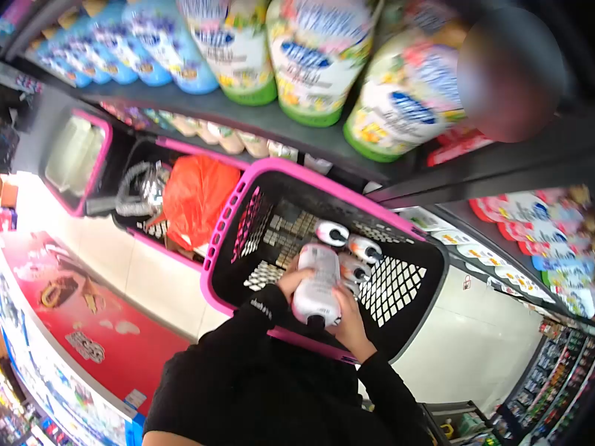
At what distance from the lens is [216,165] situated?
0.646m

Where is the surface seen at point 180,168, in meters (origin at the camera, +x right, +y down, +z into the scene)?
(-0.351, -0.169, 0.617)

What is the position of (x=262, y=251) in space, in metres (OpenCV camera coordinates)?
(-0.139, 0.115, 0.912)

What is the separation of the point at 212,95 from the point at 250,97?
81 mm

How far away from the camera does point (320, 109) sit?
10.61 inches

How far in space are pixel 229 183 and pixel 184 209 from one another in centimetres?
15.3

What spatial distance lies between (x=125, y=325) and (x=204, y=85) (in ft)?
4.028

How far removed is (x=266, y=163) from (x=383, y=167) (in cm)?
25.3

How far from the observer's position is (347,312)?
1.403ft

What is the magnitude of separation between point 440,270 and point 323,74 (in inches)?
21.23

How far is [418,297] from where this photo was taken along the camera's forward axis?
0.545 m

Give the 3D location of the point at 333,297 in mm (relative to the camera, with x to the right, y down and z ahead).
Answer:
(73, 149, 438)

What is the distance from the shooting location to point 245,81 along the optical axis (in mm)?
257

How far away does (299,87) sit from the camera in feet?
0.750

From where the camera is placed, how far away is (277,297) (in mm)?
449

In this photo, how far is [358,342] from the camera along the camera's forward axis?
0.401m

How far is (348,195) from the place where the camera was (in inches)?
19.19
